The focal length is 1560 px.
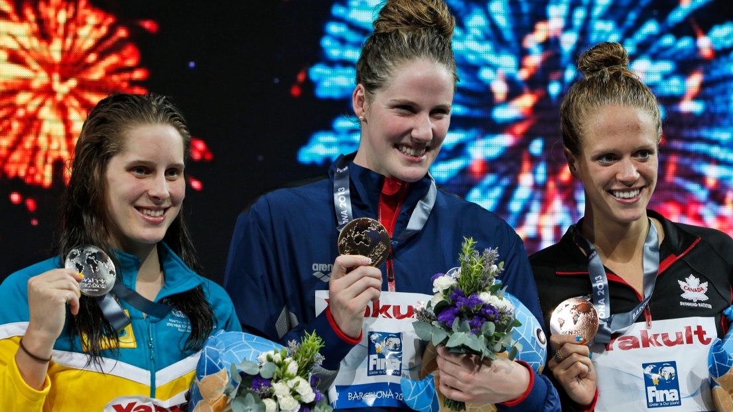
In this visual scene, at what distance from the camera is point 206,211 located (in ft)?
24.4

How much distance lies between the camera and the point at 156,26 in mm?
7469

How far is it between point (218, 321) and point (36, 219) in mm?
2724

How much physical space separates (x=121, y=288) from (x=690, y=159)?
470 cm

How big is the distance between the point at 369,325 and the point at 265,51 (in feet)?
10.3

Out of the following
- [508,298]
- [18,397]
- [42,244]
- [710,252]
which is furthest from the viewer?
[42,244]

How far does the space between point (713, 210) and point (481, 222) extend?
12.0ft

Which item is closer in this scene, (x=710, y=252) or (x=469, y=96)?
(x=710, y=252)

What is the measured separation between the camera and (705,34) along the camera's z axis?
8.40 m

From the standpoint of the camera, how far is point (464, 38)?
26.6 ft

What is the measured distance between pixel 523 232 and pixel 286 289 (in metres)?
3.57

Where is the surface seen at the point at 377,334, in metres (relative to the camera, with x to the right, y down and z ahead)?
(0.03, 0.39, 4.75)

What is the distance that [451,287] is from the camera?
14.1 ft

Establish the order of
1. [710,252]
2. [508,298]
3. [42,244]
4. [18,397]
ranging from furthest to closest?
[42,244], [710,252], [508,298], [18,397]

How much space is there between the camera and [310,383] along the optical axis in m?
3.99

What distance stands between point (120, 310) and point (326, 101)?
140 inches

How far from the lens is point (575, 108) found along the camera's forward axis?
19.2 feet

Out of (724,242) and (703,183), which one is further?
(703,183)

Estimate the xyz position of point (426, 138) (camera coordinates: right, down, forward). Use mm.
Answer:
(186, -210, 4805)

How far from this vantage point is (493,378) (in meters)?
4.33

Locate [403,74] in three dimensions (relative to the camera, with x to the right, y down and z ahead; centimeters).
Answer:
(12, -41, 484)

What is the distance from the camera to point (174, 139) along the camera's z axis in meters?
4.68

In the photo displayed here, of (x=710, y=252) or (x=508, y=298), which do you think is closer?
(x=508, y=298)
